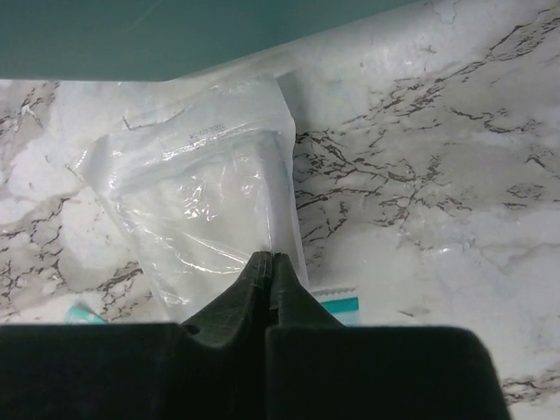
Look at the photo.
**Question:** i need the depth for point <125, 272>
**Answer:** Around 19.2 centimeters.

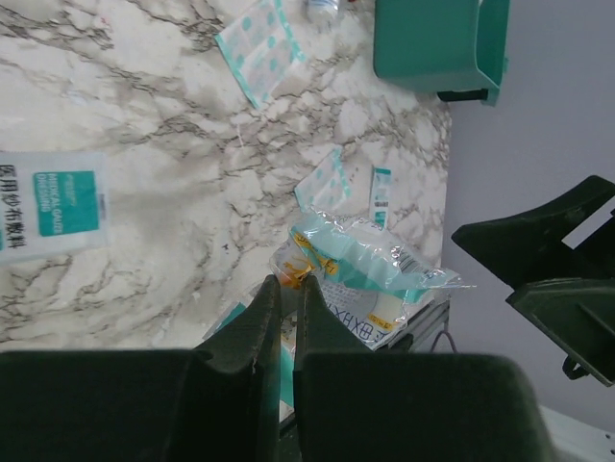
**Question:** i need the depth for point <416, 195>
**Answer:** Around 65.3 centimeters.

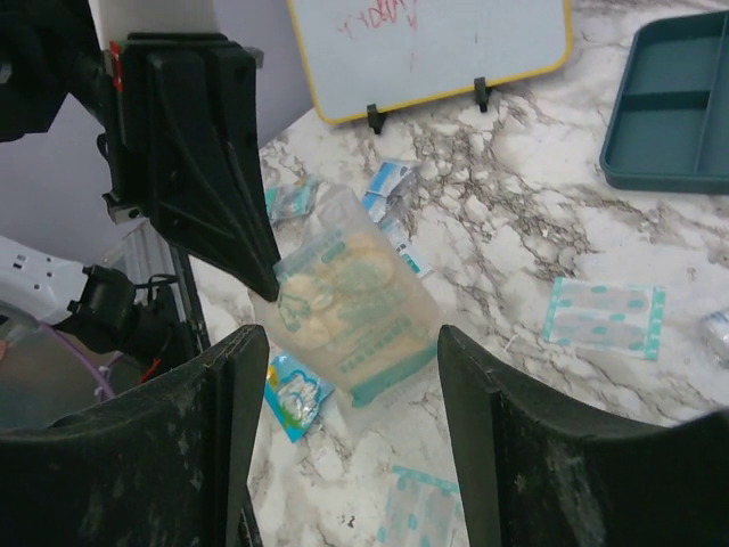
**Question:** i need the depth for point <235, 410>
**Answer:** Around 11.2 centimeters.

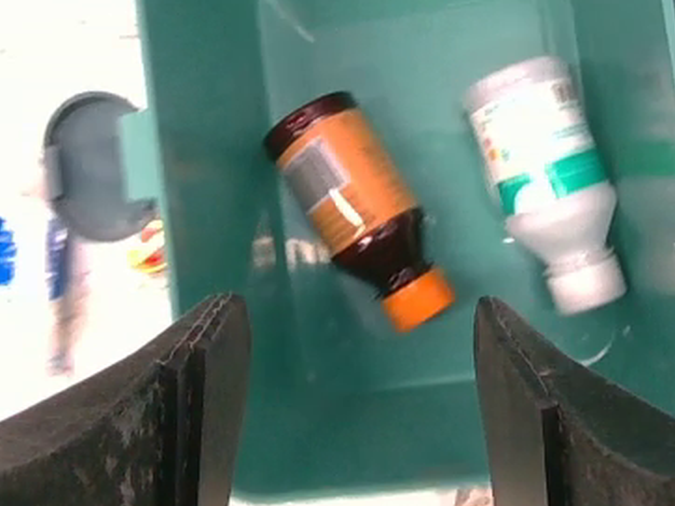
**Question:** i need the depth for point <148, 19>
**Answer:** Around 22.5 centimeters.

